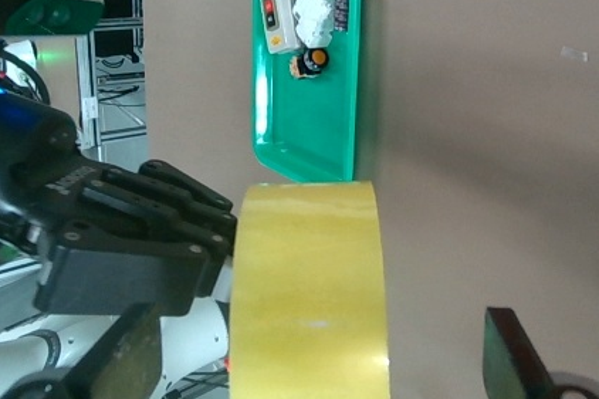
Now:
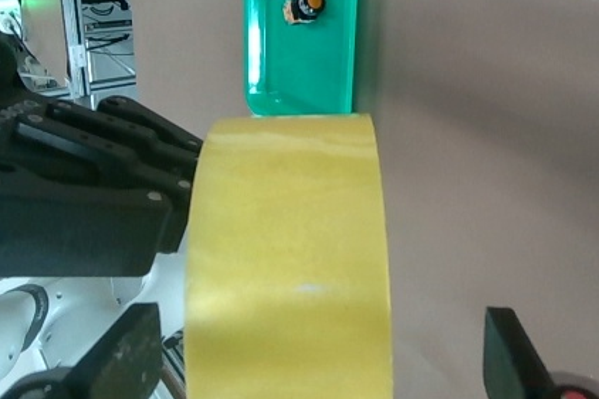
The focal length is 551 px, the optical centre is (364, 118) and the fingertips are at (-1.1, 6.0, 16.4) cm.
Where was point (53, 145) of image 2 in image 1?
[111, 205]
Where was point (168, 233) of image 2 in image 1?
[205, 279]
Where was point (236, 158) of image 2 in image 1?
[267, 219]
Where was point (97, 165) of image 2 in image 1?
[146, 221]
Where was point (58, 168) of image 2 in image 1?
[117, 224]
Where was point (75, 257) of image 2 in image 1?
[133, 298]
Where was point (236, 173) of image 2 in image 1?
[267, 232]
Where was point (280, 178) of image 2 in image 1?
[302, 235]
